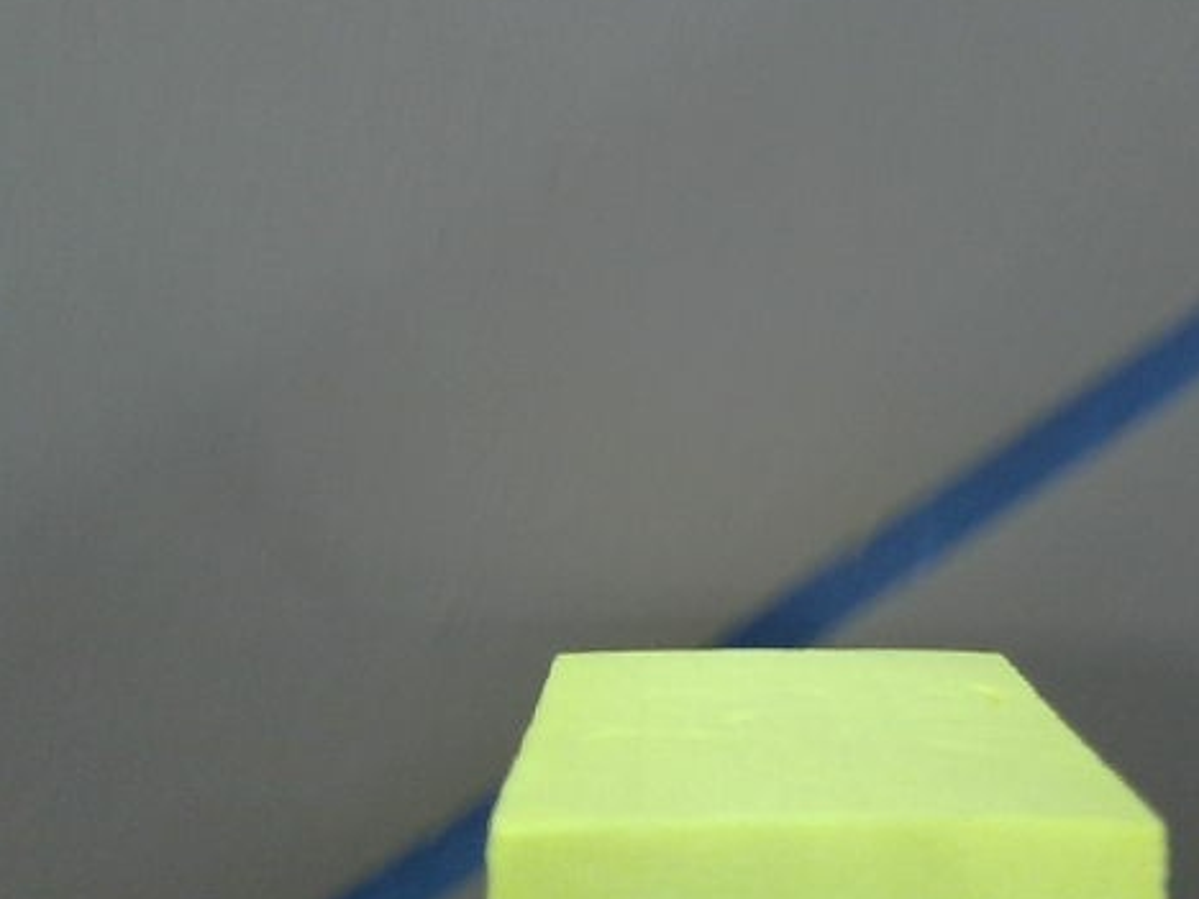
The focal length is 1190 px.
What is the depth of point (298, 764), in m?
0.187
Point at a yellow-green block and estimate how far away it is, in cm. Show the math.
Pixel: (708, 805)
Edge pixels: (498, 808), (1146, 808)
Apparent size = 1146 - 498 = 648 px
Real size: about 6.2 cm
Distance = focal length * real size / apparent size = 1190 * 6.2 / 648 = 11.4 cm
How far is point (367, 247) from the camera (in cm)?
19.0
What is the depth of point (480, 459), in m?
0.189
